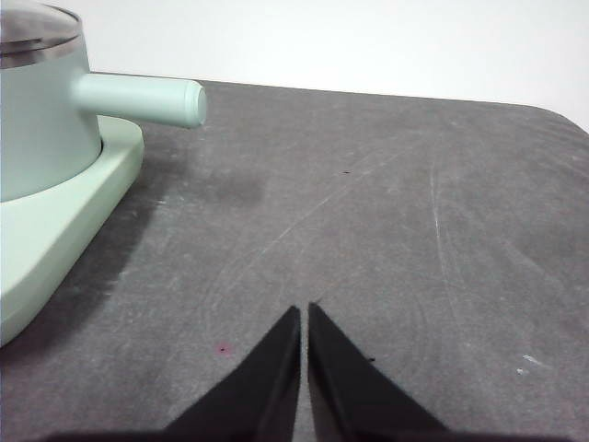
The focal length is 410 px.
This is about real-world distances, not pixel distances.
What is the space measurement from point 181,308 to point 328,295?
0.327 ft

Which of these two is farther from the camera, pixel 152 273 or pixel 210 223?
pixel 210 223

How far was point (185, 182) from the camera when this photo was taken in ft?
1.328

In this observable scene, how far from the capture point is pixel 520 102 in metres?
0.698

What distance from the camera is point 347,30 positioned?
0.644 meters

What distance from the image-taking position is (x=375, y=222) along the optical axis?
1.234ft

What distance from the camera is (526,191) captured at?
0.449m

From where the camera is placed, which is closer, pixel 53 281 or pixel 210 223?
pixel 53 281

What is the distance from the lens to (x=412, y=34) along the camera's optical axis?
2.115 ft

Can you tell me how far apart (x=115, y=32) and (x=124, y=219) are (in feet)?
1.448

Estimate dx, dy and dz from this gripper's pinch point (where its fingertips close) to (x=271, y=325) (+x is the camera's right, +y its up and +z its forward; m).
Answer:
(-0.020, -0.039, 0.144)

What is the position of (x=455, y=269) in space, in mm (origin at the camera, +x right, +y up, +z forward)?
(121, -39, 330)

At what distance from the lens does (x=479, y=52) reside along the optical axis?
25.84 inches

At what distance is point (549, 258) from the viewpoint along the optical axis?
1.160 ft

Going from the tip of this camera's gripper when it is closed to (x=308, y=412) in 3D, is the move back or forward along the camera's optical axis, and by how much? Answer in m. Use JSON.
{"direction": "forward", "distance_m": 0.098}

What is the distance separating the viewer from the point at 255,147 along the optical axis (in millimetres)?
485

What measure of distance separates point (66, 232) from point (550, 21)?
2.328ft

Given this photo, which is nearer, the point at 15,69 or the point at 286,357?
the point at 286,357

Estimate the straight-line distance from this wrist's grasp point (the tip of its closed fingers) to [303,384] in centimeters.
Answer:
12.7

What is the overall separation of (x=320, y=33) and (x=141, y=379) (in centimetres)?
57.5

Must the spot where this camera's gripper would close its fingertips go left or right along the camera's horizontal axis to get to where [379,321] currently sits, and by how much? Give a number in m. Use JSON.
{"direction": "right", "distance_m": 0.051}

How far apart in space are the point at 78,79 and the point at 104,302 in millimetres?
146

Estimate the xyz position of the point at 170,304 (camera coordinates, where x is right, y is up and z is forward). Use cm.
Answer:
(-8.7, -5.6, 27.5)

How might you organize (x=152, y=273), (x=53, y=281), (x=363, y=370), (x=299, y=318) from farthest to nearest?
(x=152, y=273) → (x=53, y=281) → (x=299, y=318) → (x=363, y=370)

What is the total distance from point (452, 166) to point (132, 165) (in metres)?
0.347

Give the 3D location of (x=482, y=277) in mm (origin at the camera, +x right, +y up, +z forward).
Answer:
(141, -45, 325)

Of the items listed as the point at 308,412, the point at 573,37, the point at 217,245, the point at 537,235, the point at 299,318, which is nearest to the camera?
the point at 299,318
